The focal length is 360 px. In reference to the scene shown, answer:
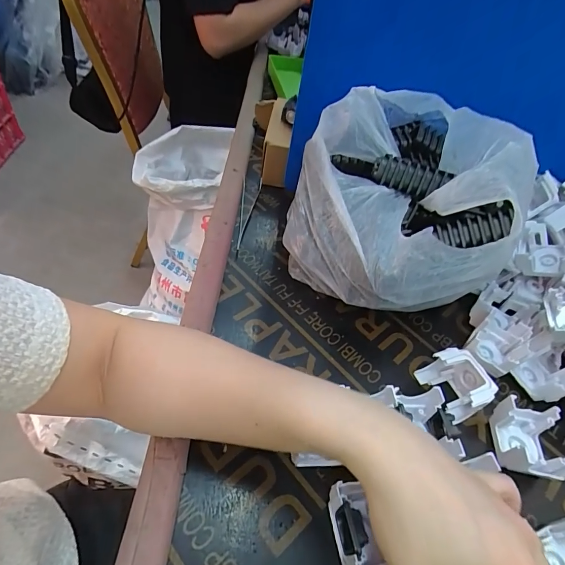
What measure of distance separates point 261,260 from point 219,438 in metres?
0.23

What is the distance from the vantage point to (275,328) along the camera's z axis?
0.38m

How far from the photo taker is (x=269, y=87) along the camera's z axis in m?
0.82

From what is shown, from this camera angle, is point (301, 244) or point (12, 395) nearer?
point (12, 395)

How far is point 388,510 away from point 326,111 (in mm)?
331

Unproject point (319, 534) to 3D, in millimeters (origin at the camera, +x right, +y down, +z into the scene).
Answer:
(27, 185, 265)

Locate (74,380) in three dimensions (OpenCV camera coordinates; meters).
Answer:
(-0.153, 0.072, 0.267)

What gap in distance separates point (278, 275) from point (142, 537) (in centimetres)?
27.1

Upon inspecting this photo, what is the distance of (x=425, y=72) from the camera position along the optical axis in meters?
0.61

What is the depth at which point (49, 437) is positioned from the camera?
1.304ft

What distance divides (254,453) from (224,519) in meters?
0.05

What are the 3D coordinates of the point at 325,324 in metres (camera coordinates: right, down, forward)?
(0.046, 0.045, 0.386)

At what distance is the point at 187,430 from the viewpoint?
0.26 meters

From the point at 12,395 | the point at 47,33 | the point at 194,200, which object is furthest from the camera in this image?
the point at 47,33

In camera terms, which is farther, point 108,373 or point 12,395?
point 108,373

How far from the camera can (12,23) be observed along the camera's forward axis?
1.74 metres

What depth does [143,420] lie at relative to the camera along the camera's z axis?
0.878 ft

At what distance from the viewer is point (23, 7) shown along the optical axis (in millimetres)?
1729

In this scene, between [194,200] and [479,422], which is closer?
[479,422]

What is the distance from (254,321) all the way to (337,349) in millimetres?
89

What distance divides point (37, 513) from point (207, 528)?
197mm

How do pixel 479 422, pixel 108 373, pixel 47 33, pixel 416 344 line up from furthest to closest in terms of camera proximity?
1. pixel 47 33
2. pixel 416 344
3. pixel 479 422
4. pixel 108 373

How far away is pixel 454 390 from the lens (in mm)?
351
